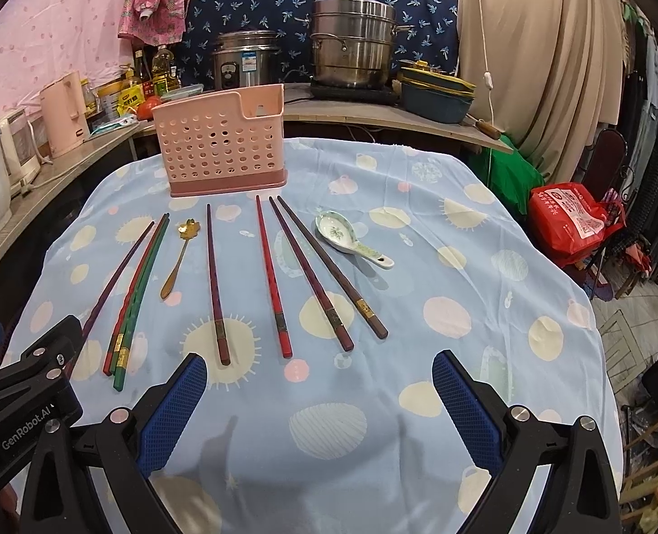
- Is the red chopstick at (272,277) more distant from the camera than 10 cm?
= yep
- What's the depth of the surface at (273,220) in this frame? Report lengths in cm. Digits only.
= 32.5
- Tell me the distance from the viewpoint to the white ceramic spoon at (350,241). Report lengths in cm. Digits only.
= 29.4
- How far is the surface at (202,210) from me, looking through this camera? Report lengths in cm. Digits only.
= 34.1
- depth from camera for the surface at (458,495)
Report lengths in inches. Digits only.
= 4.8
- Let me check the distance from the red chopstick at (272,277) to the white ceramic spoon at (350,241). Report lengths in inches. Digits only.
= 3.6
